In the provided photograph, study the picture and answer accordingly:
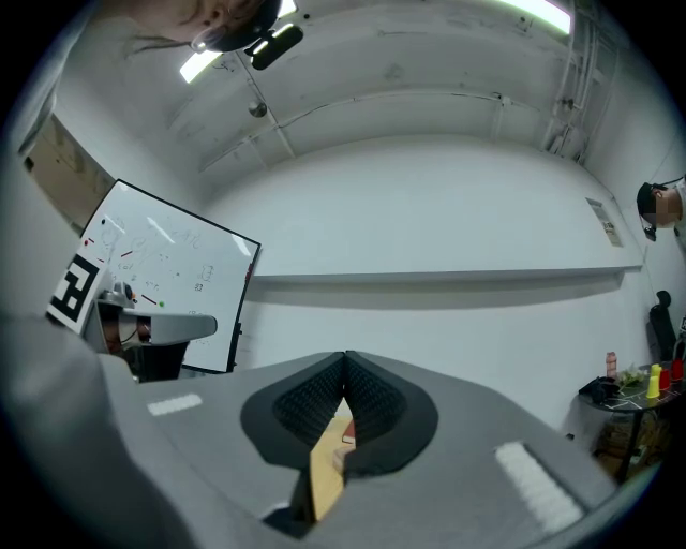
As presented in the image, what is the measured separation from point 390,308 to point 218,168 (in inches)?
116.31

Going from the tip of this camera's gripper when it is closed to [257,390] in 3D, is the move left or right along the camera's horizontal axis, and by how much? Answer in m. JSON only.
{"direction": "left", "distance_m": 0.031}

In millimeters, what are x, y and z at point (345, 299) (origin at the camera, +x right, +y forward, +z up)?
(-5, 919, -161)

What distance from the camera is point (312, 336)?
34.72 inches

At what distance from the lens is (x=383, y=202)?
0.958 metres

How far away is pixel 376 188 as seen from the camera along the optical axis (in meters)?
1.030

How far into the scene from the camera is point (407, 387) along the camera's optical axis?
2.42 inches

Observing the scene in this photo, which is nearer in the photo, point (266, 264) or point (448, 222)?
point (448, 222)

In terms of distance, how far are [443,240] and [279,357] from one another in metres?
1.134

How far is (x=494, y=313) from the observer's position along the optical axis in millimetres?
654

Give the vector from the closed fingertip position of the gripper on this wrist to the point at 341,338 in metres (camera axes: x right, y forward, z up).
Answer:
(-0.021, 0.727, -0.306)

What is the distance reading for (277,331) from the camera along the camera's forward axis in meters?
0.952

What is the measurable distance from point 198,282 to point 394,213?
120.6 centimetres

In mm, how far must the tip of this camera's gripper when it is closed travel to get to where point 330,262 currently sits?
772

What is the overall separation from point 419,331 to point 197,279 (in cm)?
124.3

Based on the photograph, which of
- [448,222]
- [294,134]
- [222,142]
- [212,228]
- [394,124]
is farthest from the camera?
[222,142]

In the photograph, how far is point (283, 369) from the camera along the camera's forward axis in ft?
0.252

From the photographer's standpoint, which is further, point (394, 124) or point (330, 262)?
point (394, 124)

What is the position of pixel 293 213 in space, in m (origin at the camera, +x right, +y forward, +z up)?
(-0.404, 1.153, 0.437)

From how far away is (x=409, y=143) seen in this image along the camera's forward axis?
121.0cm

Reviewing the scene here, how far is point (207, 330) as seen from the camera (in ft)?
0.484

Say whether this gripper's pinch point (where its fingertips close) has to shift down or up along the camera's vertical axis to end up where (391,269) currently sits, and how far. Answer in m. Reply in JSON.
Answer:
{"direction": "up", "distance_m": 0.063}

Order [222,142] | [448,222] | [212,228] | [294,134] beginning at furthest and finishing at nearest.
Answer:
[222,142] > [294,134] > [212,228] > [448,222]

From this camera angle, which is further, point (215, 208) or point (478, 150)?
point (215, 208)

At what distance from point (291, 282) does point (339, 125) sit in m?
1.619

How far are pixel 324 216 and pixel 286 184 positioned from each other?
28.40 inches

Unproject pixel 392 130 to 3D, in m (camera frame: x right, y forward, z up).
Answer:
(0.466, 1.297, 1.430)
